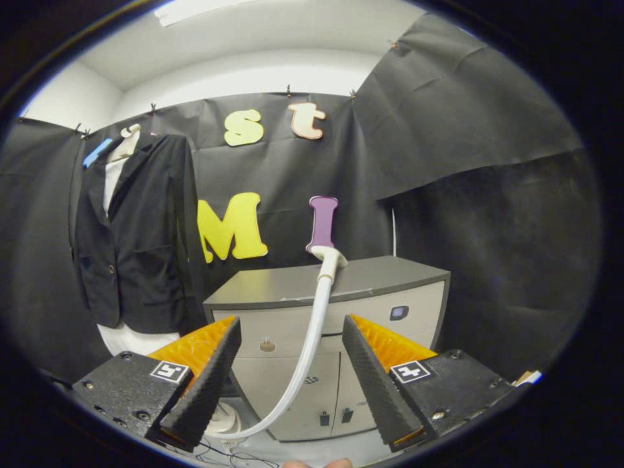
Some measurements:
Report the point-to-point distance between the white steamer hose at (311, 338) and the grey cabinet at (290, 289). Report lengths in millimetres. About 153 mm, straight-line.
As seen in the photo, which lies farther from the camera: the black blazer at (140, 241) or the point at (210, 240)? The point at (210, 240) is farther.
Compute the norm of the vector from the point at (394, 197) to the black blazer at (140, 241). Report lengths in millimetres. Close to 987 mm.
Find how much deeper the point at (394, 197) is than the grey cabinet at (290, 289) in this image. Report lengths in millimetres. Something like 492 mm.
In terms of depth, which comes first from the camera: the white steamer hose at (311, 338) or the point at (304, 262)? The white steamer hose at (311, 338) is closer to the camera.
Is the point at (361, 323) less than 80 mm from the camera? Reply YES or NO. NO.
